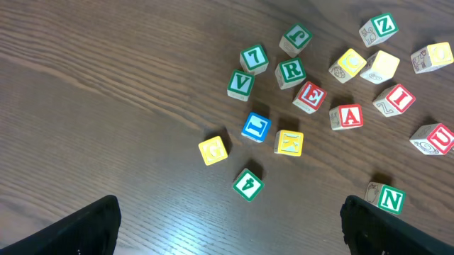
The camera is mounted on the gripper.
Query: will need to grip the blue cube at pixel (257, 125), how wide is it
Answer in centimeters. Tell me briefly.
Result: The blue cube at pixel (257, 125) is roughly 3.1 cm across.
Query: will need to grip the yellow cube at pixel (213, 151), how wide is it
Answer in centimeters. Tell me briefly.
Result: The yellow cube at pixel (213, 151) is roughly 2.9 cm across.
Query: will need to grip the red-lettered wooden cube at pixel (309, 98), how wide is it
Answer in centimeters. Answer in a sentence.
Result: The red-lettered wooden cube at pixel (309, 98) is roughly 3.2 cm across.
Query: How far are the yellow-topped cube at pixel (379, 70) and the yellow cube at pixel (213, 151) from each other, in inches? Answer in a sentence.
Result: The straight-line distance between the yellow-topped cube at pixel (379, 70) and the yellow cube at pixel (213, 151) is 9.6 in.
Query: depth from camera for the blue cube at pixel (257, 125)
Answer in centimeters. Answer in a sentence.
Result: In camera coordinates, the blue cube at pixel (257, 125) has a depth of 29.7 cm.
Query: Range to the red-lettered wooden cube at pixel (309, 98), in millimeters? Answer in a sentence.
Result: From the viewpoint of this photo, the red-lettered wooden cube at pixel (309, 98) is 300 mm away.
